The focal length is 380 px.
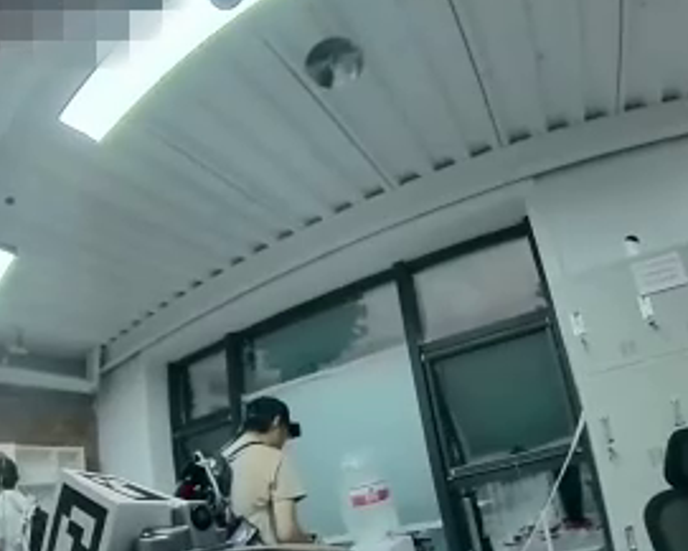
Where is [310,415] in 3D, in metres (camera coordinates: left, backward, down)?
(0.278, -2.783, 0.997)

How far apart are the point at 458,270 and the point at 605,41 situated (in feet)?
5.27

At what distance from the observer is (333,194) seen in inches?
100.40

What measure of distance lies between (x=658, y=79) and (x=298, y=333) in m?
2.96

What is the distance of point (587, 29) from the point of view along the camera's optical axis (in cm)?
147.9

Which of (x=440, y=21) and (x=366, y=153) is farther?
(x=366, y=153)

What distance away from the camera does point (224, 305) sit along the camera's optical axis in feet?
10.34

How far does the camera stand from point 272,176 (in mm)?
2369

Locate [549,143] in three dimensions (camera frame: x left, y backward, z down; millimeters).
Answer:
(-1131, -2061, -836)

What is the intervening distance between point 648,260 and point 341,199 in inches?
72.82

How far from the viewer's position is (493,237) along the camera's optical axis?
245.8 centimetres

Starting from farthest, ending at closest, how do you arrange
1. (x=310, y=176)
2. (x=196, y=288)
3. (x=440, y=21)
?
(x=196, y=288) → (x=310, y=176) → (x=440, y=21)

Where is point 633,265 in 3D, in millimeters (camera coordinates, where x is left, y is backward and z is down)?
(-1128, -1267, -100)

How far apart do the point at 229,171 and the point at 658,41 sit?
2320 millimetres

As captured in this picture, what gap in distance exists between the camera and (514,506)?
1.83 metres

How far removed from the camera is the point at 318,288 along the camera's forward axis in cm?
301.3

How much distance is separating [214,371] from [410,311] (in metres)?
2.00

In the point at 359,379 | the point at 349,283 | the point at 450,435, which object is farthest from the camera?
the point at 349,283

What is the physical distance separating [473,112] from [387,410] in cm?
186.2

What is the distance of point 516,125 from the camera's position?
6.736 feet

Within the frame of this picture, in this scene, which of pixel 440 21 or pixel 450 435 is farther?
pixel 450 435

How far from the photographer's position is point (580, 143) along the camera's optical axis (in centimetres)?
196.4

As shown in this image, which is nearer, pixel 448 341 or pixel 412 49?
pixel 412 49
